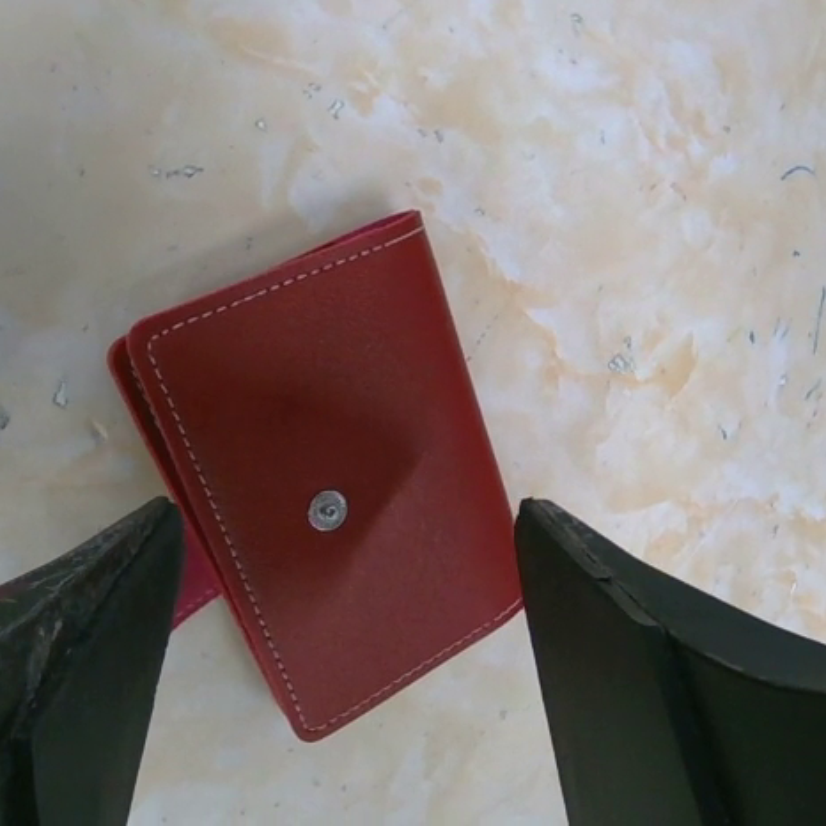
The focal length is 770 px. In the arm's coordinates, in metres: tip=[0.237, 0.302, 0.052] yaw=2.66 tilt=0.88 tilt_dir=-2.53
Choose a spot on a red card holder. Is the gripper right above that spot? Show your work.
Red card holder: pixel (330, 472)
Where the gripper would land: (315, 494)
Offset right in the picture ≈ 0.004 m
Offset up in the picture ≈ 0.004 m
Picture right, in the arm's axes = (cos(yaw), sin(yaw)) = (cos(2.66), sin(2.66)) = (-0.886, 0.463)
Picture up, in the arm's axes = (-sin(yaw), cos(yaw)) = (-0.463, -0.886)
Move = offset right × picture right + offset up × picture up = 0.004 × (-0.886, 0.463) + 0.004 × (-0.463, -0.886) = (-0.005, -0.002) m
Target = tip + move = (0.237, 0.302) + (-0.005, -0.002) = (0.232, 0.300) m
Length of the move = √((-0.005)² + (-0.002)²) = 0.005 m
Lined up (within 0.02 m)? 0.005 < 0.02, so yes
